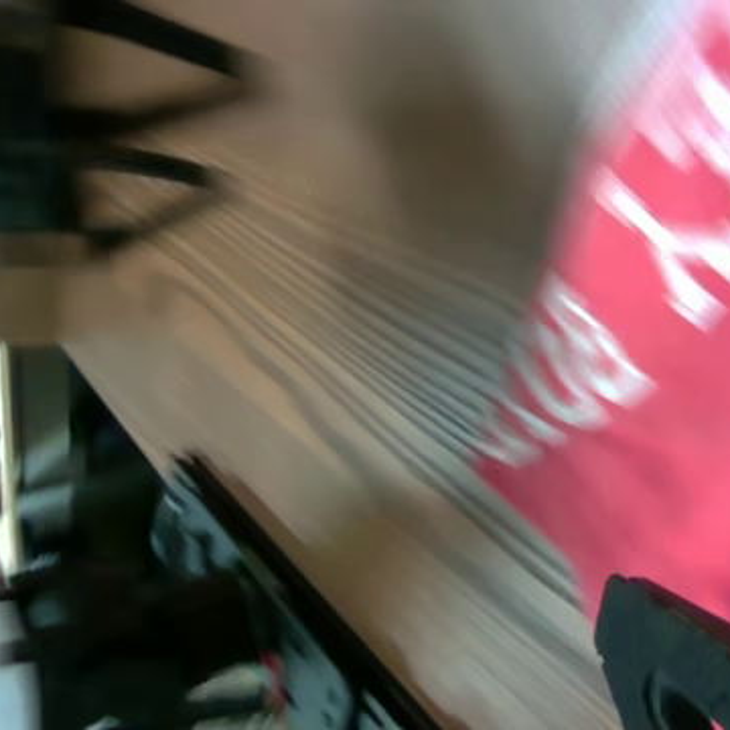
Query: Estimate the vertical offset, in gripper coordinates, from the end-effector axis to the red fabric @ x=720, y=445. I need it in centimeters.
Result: down: 3.3cm
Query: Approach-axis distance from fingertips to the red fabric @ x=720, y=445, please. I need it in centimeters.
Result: 9.9cm
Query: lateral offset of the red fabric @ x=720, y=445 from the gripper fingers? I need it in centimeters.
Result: right: 12.8cm
